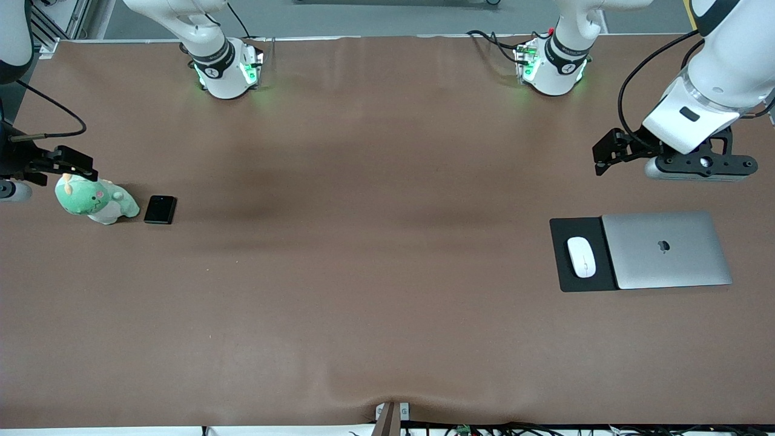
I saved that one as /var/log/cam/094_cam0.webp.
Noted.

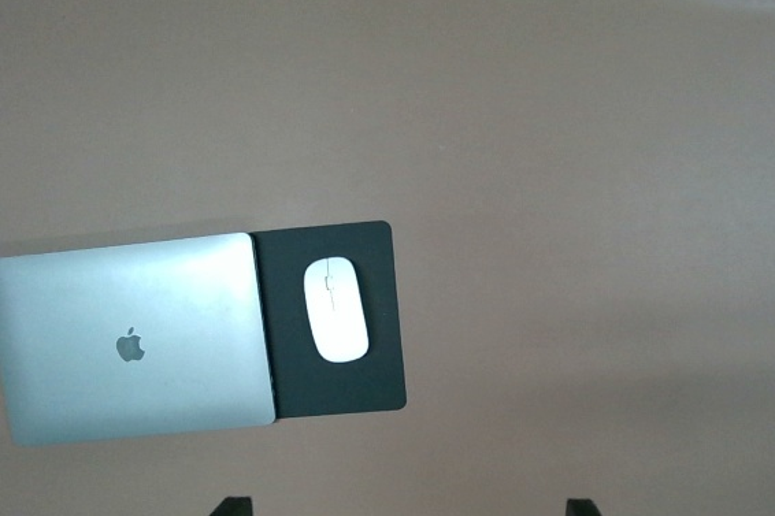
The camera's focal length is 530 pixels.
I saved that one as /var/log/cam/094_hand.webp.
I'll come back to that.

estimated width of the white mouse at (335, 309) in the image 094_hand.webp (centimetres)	5.8
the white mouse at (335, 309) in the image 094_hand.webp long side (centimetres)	11.2
